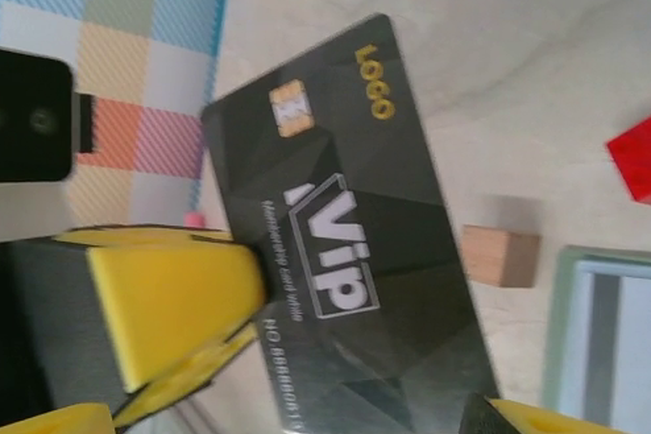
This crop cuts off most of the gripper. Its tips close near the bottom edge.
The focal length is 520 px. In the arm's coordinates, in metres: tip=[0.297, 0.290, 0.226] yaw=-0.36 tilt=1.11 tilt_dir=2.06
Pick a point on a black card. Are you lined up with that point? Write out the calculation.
Black card: pixel (348, 231)
Spot straight below the gripper: (406, 412)
Offset right in the image ≈ -0.004 m
Offset up in the image ≈ 0.038 m
Image right, in the arm's axes = (cos(yaw), sin(yaw)) = (cos(-0.36), sin(-0.36)) = (0.936, -0.352)
Image up, in the arm's axes = (-sin(yaw), cos(yaw)) = (0.352, 0.936)
Move = offset right × image right + offset up × image up = -0.004 × (0.936, -0.352) + 0.038 × (0.352, 0.936) = (0.010, 0.037) m
Goal = tip + move = (0.297, 0.290) + (0.010, 0.037) = (0.307, 0.327) m
Length of the move = √(0.010² + 0.037²) = 0.038 m
Lined up (within 0.02 m)? 0.038 ≥ 0.02, so no
